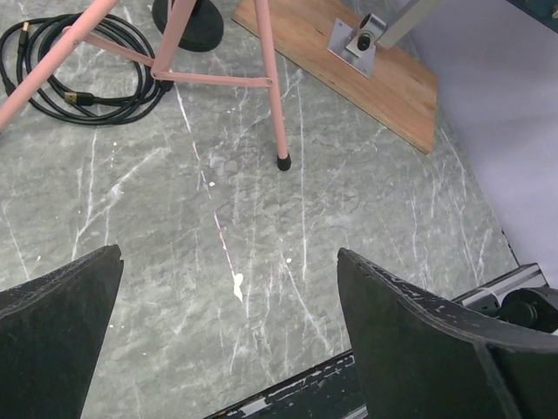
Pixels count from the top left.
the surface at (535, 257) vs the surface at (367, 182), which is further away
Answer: surface at (535, 257)
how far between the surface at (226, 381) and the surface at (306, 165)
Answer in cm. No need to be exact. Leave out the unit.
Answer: 32
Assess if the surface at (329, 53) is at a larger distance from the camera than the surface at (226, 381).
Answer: yes
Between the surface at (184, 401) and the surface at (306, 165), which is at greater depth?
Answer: surface at (306, 165)
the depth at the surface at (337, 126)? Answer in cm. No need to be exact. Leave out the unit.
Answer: 65
